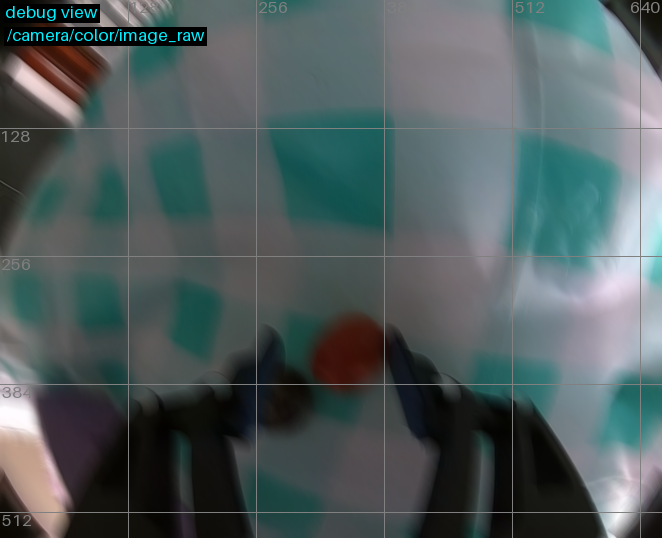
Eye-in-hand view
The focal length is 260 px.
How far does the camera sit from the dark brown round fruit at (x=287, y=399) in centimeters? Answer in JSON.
{"result_cm": 12.4}

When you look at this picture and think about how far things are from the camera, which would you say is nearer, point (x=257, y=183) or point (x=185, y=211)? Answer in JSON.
{"result": "point (x=257, y=183)"}

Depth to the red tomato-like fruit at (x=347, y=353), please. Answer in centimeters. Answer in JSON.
{"result_cm": 11.1}

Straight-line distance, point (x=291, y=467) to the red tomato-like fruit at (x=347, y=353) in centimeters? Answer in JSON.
{"result_cm": 9.3}

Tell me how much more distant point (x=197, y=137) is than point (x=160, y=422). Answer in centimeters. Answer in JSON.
{"result_cm": 6.5}

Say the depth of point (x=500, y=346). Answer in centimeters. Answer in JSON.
{"result_cm": 10.9}

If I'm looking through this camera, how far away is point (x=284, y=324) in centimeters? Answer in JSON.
{"result_cm": 15.1}

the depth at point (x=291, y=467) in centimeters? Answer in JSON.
{"result_cm": 12.5}

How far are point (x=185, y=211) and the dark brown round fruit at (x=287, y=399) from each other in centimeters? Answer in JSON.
{"result_cm": 13.9}

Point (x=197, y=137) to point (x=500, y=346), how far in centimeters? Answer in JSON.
{"result_cm": 20.6}

